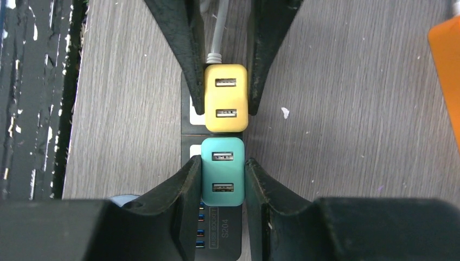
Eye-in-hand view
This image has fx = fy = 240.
On screen, relative to the yellow plug seen at column 225, row 76, is the teal plug seen at column 222, row 149 up or down?
Down
Is the yellow plug seen at column 225, row 76 thinner than 0.06 meters in width? Write 1 for yes and 0 for no.
1
